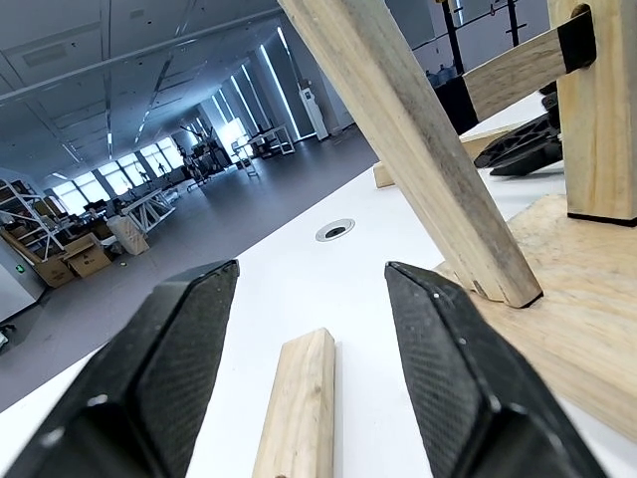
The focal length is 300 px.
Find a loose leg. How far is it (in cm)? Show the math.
Pixel: (298, 408)
Edges: (269, 401), (335, 406)
Size in pixels = √((335 − 269)² + (406 − 401)²) = 66 px
Actual size ≈ 4.0 cm
Distance from the camera = focal length × actual size ÷ size in pixels = 300 × 4.0 ÷ 66 = 18.2 cm
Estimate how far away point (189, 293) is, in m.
0.067
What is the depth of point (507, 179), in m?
0.378
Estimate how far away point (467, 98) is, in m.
0.143
